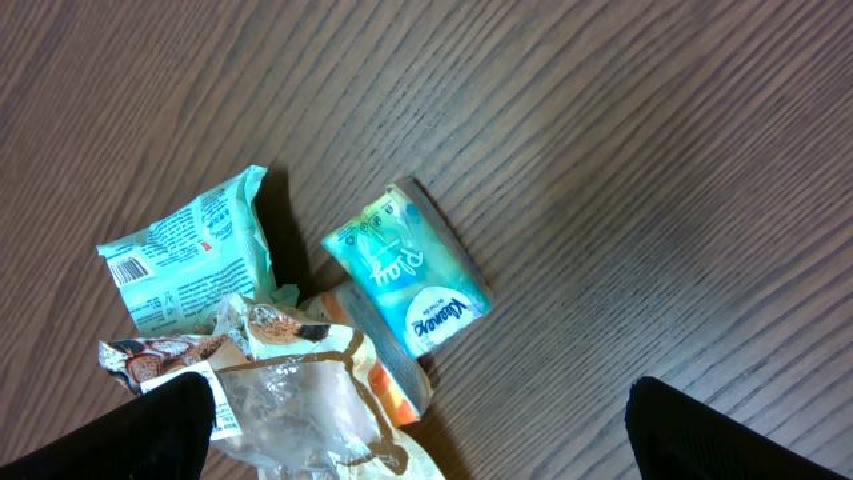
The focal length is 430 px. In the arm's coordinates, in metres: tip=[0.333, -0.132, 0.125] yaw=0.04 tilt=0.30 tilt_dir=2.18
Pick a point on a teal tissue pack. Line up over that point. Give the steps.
Teal tissue pack: pixel (405, 274)
Going straight down, the gripper lands at: (462, 276)
Offset right in the picture ≈ -0.025 m
Offset up in the picture ≈ 0.001 m
Picture right, in the arm's axes = (cos(yaw), sin(yaw)) = (cos(0.04), sin(0.04)) = (0.999, 0.040)
Picture up, in the arm's axes = (-sin(yaw), cos(yaw)) = (-0.040, 0.999)
Move = offset right · picture right + offset up · picture up = -0.025 · (0.999, 0.040) + 0.001 · (-0.040, 0.999) = (-0.025, 0.000) m
New position = tip + move = (0.333, -0.132) + (-0.025, 0.000) = (0.308, -0.132) m
Distance to move = √((-0.025)² + 0.000²) = 0.025 m
Lined up to begin with (within 0.02 m)? 0.025 ≥ 0.02, so no
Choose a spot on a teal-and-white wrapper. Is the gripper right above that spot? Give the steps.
Teal-and-white wrapper: pixel (193, 254)
Going straight down, the gripper lands at: (462, 276)
Offset right in the picture ≈ -0.140 m
Offset up in the picture ≈ 0.004 m
Picture right, in the arm's axes = (cos(yaw), sin(yaw)) = (cos(0.04), sin(0.04)) = (0.999, 0.040)
Picture up, in the arm's axes = (-sin(yaw), cos(yaw)) = (-0.040, 0.999)
Move = offset right · picture right + offset up · picture up = -0.140 · (0.999, 0.040) + 0.004 · (-0.040, 0.999) = (-0.140, -0.002) m
New position = tip + move = (0.333, -0.132) + (-0.140, -0.002) = (0.193, -0.134) m
Distance to move = √((-0.140)² + (-0.002)²) = 0.140 m
Lined up (within 0.02 m)? 0.140 ≥ 0.02, so no
